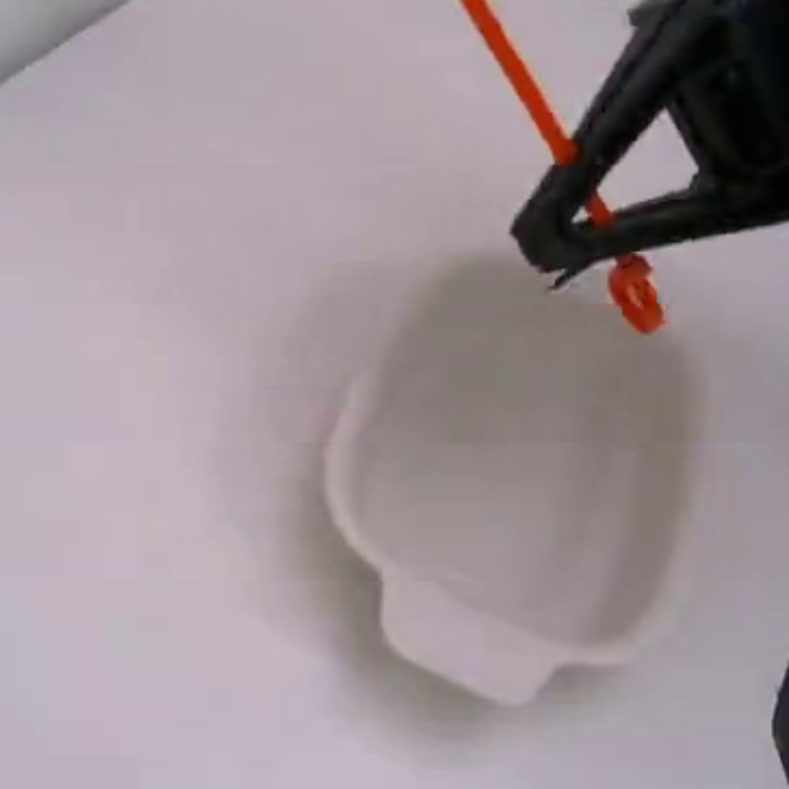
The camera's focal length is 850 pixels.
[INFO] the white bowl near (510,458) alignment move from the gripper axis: right 66 millimetres, then down 127 millimetres
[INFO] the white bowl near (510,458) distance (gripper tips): 294 millimetres
